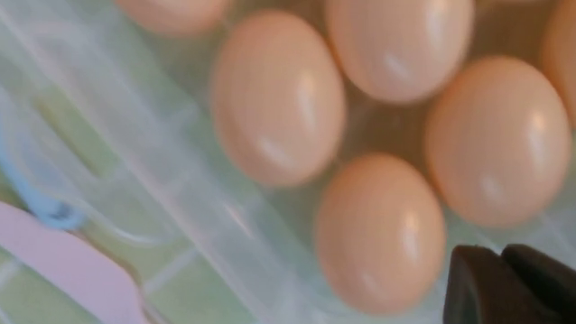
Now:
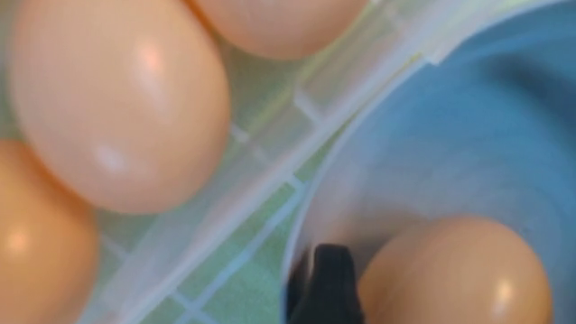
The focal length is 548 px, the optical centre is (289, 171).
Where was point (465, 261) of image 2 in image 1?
out of view
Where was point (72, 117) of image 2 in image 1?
[496, 158]
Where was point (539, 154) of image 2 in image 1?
out of view
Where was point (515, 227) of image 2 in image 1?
out of view
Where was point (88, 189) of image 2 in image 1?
[479, 204]
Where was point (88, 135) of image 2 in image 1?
[503, 171]
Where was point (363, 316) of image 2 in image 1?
on the gripper
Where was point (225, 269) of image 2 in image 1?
hidden
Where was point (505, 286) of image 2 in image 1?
out of view
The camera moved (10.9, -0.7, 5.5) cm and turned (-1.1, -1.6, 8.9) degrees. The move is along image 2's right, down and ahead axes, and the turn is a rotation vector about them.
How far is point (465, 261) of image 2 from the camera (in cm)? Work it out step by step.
Match in image 1: out of view, so can't triangulate
Depth ≈ 12.3 cm
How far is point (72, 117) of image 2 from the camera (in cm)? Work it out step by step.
Match in image 1: (496, 158)
Lens distortion: small
Without the rotation = (496, 158) rotated by (1.1, 1.6, -8.9) degrees = (508, 114)
Shift in x = 508 − 72 = 436 px
Pixels from centre = 508 − 289 = 219 px
Depth = (focal length × move right − pixels from centre × move ahead) ÷ shift = (548 × 10.9 − 219 × 5.5) ÷ 436 = (5973.2 − 1204.5) ÷ 436 = 4768.7 ÷ 436 = 10.9 cm
